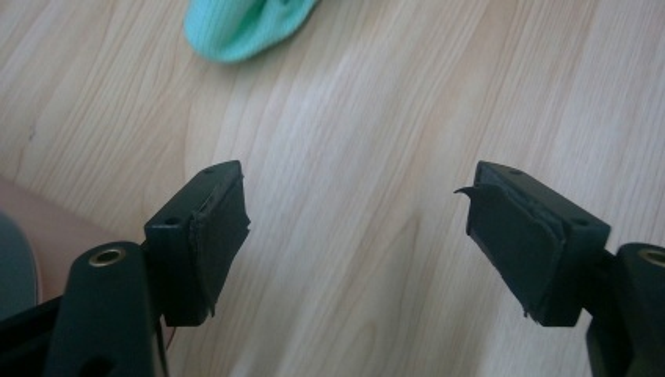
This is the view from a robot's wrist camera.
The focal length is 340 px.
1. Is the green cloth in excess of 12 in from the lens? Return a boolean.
false
